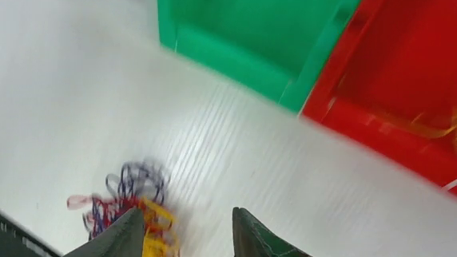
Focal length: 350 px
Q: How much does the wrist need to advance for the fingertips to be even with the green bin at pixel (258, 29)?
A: Along the tool axis, the green bin sits beyond the tool tip by 7.0 in.
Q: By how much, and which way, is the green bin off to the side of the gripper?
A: For the fingers to line up with the green bin, the hand should shift 2.2 in right.
